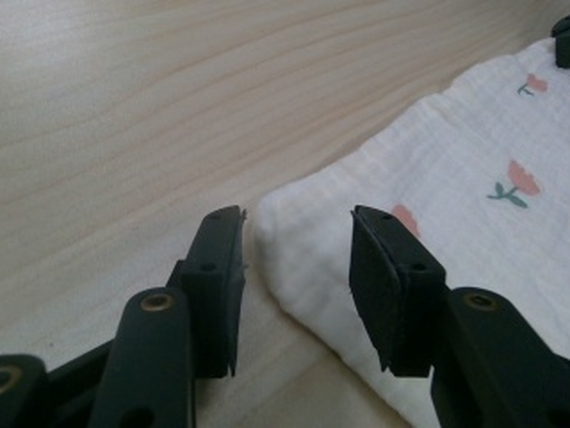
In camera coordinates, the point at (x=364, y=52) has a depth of 19.3 centimetres.
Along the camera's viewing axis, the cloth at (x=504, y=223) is 16.4 centimetres out.
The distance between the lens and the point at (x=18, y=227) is 9.8 centimetres.
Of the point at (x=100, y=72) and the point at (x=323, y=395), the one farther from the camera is the point at (x=100, y=72).
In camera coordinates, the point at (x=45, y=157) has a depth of 10.9 centimetres.
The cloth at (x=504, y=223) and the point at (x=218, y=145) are 12.1 centimetres apart.
